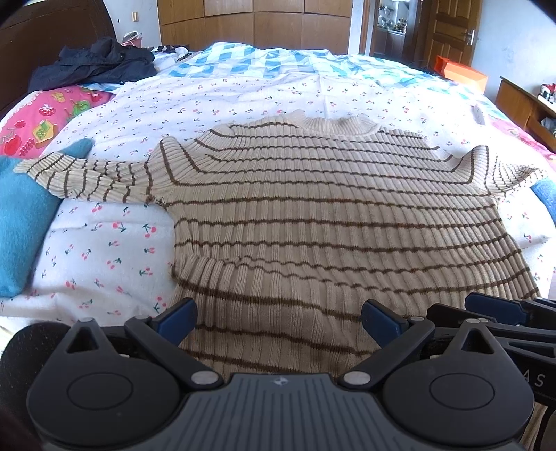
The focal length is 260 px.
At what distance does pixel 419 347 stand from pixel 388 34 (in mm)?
6105

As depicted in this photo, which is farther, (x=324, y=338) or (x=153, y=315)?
(x=153, y=315)

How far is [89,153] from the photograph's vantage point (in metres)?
0.352

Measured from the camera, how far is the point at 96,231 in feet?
0.721

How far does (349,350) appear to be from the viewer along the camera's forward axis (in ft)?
0.516

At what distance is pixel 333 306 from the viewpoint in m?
0.173

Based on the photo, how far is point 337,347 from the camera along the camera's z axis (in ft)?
0.514

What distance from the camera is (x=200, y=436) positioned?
39 mm

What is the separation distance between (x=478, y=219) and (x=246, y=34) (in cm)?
232.8

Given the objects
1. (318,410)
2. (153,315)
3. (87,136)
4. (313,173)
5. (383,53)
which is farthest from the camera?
(383,53)

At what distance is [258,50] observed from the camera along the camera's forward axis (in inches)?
33.73

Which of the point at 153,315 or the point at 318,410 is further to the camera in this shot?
the point at 153,315

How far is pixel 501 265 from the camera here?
0.201m

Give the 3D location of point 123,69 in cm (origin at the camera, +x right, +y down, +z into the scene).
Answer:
(-51.0, -56.0, 59.2)

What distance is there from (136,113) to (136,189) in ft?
1.082

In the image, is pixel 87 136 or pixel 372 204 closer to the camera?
pixel 372 204

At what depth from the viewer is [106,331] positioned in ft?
0.256

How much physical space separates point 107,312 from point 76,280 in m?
0.058

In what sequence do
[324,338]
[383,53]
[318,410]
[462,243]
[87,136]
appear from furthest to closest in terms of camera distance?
1. [383,53]
2. [87,136]
3. [462,243]
4. [324,338]
5. [318,410]

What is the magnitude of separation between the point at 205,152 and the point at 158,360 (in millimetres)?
309

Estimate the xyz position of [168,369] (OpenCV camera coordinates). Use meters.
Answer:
(-0.031, 0.036, 0.062)

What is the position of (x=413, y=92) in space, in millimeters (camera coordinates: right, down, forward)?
(376, -415, 570)

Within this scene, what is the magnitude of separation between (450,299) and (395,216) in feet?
0.333
